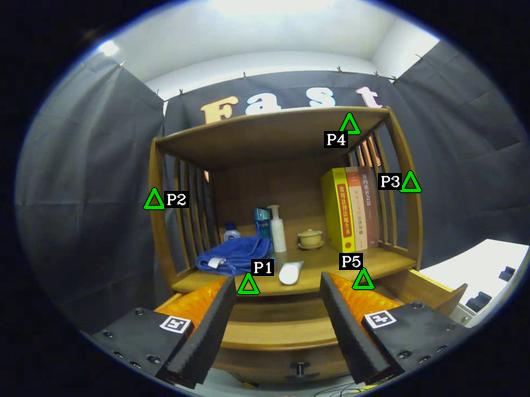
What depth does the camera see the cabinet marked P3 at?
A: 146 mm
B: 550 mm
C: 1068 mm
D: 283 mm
D: 283 mm

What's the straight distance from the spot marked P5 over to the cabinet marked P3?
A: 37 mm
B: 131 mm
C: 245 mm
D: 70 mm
C: 245 mm

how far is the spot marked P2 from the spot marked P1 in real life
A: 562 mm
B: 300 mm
B: 300 mm

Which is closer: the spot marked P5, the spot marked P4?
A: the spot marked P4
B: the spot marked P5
B: the spot marked P5

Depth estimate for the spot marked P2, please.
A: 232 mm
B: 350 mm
B: 350 mm

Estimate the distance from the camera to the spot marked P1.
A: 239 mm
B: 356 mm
B: 356 mm

